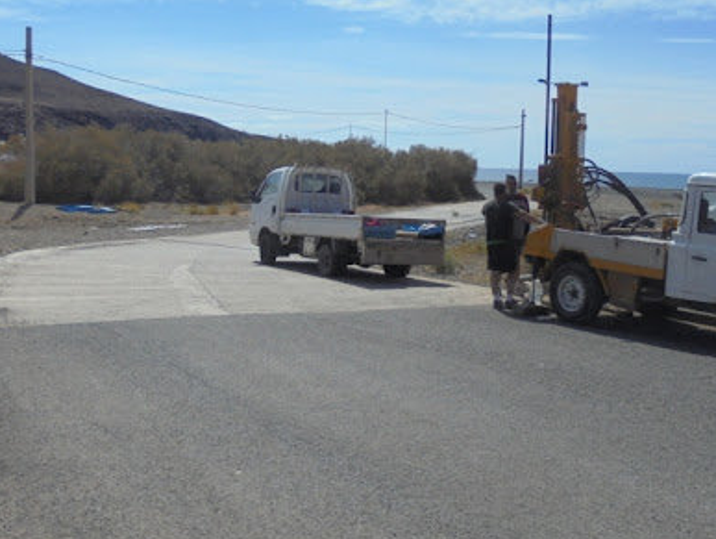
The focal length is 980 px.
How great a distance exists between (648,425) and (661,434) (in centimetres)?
28

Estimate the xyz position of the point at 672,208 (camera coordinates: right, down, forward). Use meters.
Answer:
(15.76, -3.07, 50.10)

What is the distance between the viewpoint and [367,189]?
64782 millimetres

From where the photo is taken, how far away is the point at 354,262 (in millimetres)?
18787

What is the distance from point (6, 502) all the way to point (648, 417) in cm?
510

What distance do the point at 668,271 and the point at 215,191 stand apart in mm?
45337

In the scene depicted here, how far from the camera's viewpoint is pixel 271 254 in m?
21.3

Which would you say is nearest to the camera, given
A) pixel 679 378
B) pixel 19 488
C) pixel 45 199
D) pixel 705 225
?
pixel 19 488

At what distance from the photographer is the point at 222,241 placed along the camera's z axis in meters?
29.0

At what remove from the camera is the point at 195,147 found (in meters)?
57.1

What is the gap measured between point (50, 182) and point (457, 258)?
30388 millimetres

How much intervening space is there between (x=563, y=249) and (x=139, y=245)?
16.1m

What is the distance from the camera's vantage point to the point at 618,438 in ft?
24.7

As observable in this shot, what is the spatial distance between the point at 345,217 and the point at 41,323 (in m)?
7.06

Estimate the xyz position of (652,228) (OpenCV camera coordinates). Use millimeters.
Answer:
(4180, -581, 14196)

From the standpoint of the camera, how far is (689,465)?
6.84 m

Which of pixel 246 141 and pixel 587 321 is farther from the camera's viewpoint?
pixel 246 141

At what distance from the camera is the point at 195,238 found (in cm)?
3069

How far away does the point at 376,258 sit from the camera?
17.6 m

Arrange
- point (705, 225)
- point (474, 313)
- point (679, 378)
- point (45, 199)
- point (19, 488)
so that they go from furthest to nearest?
point (45, 199) → point (474, 313) → point (705, 225) → point (679, 378) → point (19, 488)

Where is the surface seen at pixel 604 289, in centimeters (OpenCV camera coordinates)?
(323, 27, 1308)

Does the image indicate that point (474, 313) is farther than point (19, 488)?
Yes

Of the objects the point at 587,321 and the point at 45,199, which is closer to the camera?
the point at 587,321
